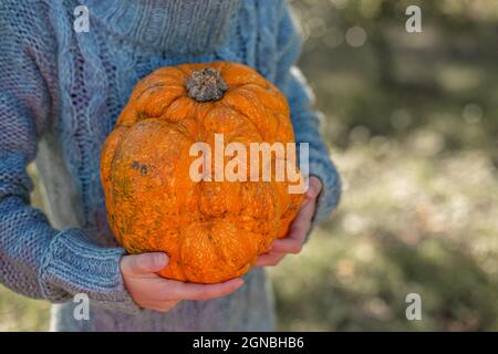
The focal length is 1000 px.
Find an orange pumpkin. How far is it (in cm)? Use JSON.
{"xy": [167, 181], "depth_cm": 101.0}
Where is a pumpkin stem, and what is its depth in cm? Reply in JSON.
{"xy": [206, 85], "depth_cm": 105.8}
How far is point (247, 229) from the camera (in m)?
1.025
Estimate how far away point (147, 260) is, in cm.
102.2
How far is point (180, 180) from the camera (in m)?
1.012
